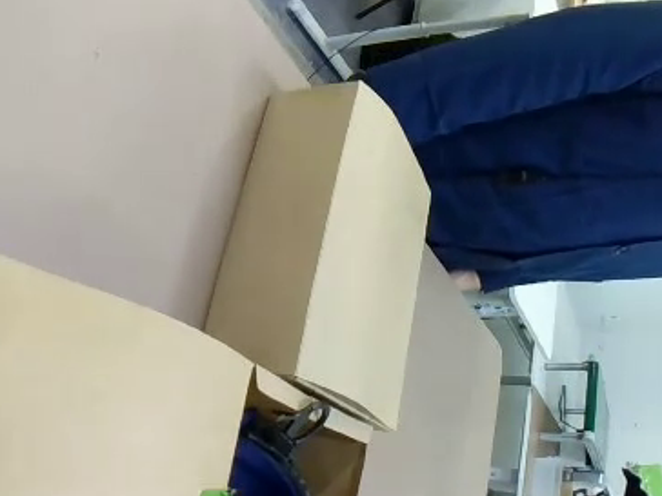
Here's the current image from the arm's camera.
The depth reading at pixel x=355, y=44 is 1966 mm.
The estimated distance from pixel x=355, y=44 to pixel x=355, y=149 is 1579 mm.
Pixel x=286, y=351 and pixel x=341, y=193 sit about 121 mm from each other.
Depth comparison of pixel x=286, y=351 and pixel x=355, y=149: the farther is pixel x=355, y=149.
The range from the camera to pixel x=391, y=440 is 772 mm.
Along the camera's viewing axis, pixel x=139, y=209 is 417 mm out.
